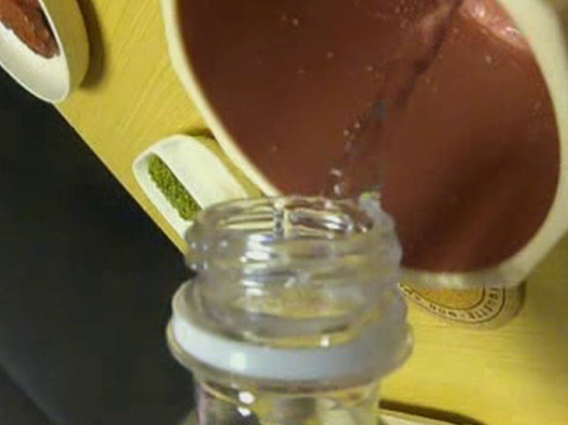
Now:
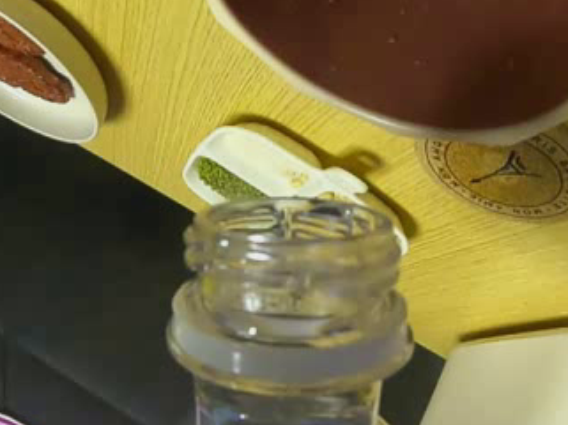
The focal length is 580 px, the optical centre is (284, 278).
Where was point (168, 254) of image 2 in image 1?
[96, 228]
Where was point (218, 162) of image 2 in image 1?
[168, 164]
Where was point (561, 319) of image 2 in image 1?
[445, 413]
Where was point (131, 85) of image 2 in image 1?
[114, 64]
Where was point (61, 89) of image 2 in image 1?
[47, 45]
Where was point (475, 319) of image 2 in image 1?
hidden
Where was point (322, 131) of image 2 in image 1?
hidden
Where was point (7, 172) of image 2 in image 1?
out of view
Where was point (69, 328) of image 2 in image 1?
out of view
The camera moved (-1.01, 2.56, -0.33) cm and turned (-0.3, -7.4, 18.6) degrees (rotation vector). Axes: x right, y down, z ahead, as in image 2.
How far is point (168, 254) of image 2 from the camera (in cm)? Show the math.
Match in image 1: (96, 228)
Lens distortion: too large to triangulate
Depth ≈ 67.5 cm
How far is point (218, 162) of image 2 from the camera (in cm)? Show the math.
Match in image 1: (168, 164)
Lens distortion: too large to triangulate
Depth ≈ 41.0 cm
